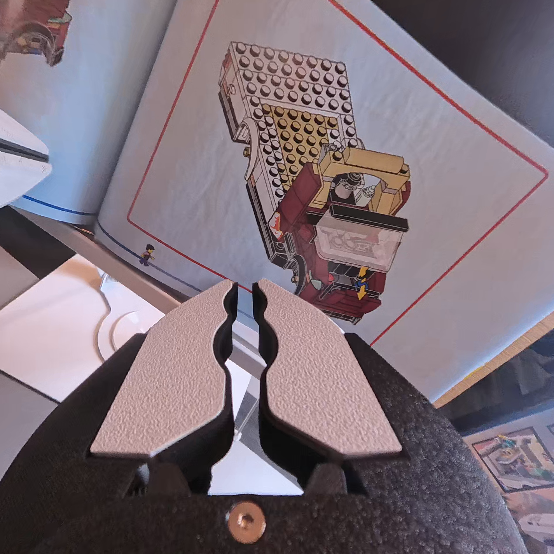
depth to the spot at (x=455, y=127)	12.1 cm
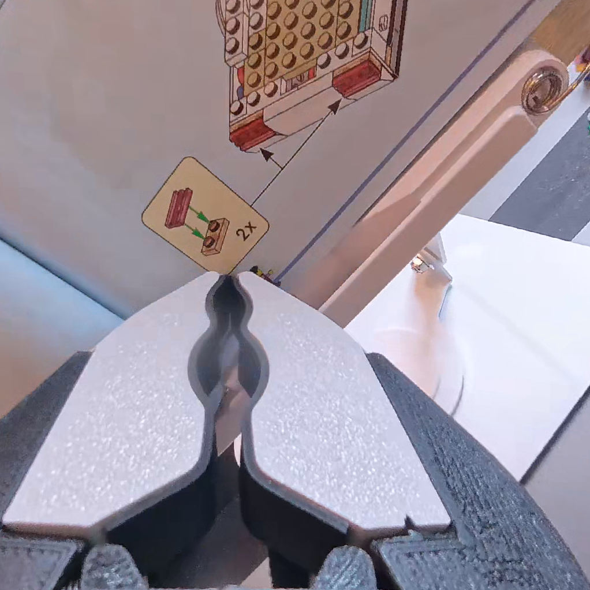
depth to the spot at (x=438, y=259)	28.7 cm
